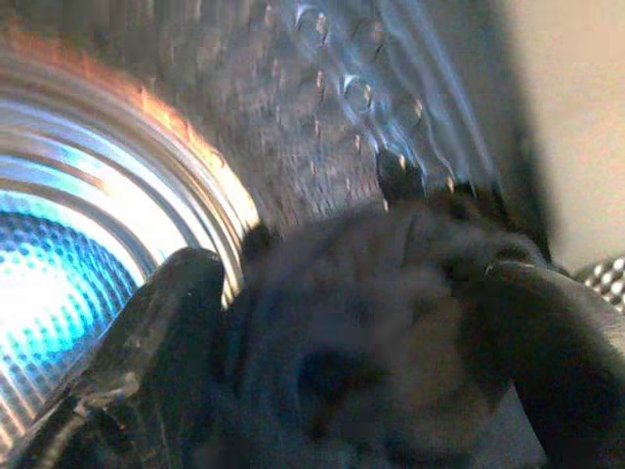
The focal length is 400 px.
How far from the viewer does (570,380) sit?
68 mm

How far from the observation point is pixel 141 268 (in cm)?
45.8

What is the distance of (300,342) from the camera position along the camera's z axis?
0.098m

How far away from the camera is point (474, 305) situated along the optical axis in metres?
0.100

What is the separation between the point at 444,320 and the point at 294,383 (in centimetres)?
3.9

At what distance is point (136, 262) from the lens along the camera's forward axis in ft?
1.499

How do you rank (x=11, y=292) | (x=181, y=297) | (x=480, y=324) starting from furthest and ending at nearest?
(x=11, y=292)
(x=480, y=324)
(x=181, y=297)

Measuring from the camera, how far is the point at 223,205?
47.7 cm

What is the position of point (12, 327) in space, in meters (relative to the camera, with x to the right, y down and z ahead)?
(-0.316, 0.098, 0.411)

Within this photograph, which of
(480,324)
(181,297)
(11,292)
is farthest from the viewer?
(11,292)

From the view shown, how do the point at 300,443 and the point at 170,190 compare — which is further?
the point at 170,190

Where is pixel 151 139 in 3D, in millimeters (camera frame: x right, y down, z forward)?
(-186, -106, 449)

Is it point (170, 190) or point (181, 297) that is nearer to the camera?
point (181, 297)

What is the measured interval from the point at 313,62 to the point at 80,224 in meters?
0.308

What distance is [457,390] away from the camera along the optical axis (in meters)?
0.089

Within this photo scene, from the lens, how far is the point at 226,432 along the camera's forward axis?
0.288 feet

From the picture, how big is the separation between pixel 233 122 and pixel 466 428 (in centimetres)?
39.1

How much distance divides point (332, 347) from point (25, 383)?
0.456m

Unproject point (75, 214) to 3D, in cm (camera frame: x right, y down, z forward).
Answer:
(-26.2, -2.1, 43.2)

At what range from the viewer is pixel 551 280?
76 millimetres

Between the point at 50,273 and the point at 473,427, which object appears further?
the point at 50,273

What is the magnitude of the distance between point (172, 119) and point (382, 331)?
41.3cm

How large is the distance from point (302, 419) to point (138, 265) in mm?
421
